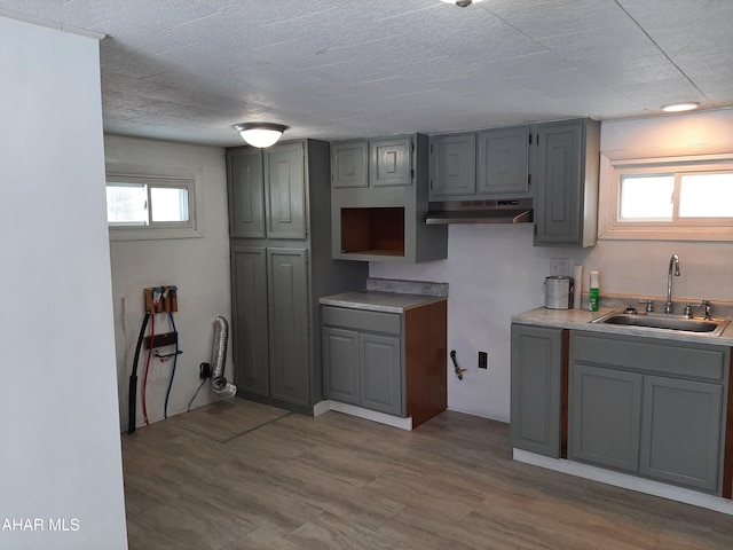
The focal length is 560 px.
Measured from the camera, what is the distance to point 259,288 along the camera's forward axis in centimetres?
464

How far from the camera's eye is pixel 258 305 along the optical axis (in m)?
4.66

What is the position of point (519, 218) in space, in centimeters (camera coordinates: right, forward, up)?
(98, 360, 36)

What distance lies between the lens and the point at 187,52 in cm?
203

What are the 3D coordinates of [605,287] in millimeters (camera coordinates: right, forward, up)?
(1573, 3711, -79)

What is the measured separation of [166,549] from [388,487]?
4.02ft

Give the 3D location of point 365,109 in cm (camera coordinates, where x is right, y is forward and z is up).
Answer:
(0, 309, 91)

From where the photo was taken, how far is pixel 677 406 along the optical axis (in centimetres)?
296

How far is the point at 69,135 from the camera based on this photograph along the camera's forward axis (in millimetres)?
1775

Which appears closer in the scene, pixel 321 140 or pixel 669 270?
pixel 669 270

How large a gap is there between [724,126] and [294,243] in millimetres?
2918

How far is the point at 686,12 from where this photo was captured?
1660 millimetres

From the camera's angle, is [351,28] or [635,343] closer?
[351,28]

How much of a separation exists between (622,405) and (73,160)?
291 centimetres

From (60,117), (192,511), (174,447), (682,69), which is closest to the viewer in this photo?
(60,117)

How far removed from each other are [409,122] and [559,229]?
1157 mm

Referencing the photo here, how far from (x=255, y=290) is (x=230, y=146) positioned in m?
1.20

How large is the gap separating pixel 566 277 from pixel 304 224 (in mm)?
1926

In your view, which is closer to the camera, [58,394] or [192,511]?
[58,394]

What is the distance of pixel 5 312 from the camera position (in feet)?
5.48

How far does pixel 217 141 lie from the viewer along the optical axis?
4312 mm

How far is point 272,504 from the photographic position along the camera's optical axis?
10.1 ft

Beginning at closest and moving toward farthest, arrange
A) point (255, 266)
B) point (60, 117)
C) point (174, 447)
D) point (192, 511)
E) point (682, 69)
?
1. point (60, 117)
2. point (682, 69)
3. point (192, 511)
4. point (174, 447)
5. point (255, 266)
